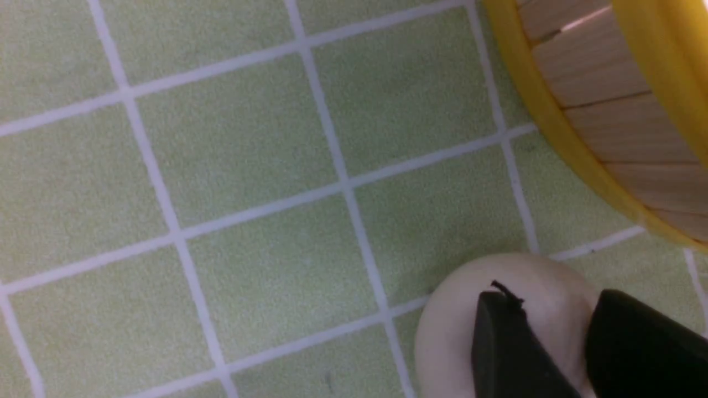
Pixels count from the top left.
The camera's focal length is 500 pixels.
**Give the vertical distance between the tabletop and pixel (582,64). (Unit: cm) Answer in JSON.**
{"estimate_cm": 3.0}

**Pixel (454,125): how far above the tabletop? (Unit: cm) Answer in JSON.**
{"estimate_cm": 0.0}

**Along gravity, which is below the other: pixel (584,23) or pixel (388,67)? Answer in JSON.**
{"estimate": "pixel (388,67)"}

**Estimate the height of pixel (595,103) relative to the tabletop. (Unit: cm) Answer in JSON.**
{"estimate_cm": 2.7}

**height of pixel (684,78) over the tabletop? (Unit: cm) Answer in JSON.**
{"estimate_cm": 5.6}

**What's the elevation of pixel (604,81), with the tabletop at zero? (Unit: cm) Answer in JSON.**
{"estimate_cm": 3.5}

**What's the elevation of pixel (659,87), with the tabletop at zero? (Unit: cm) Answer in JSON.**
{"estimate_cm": 5.1}

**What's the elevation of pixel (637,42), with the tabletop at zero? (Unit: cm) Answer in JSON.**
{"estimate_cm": 5.1}

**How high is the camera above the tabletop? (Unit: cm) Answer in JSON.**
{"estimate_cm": 13.8}

